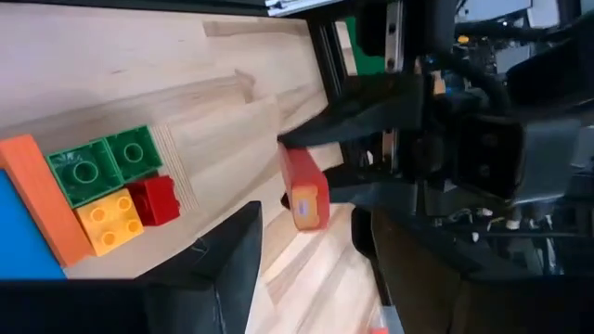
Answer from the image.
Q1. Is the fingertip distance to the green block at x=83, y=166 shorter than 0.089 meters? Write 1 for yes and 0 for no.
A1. 0

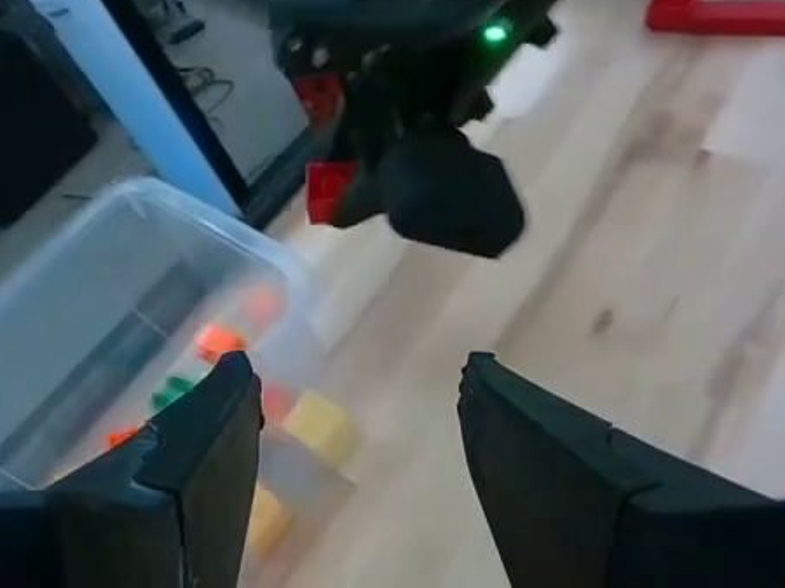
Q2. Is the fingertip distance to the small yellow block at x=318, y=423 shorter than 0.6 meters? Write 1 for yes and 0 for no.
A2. 1

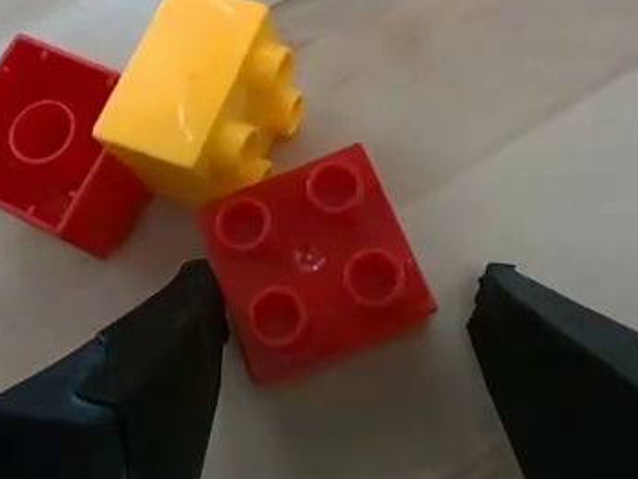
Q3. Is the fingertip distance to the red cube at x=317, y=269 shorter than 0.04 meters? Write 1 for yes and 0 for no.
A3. 1

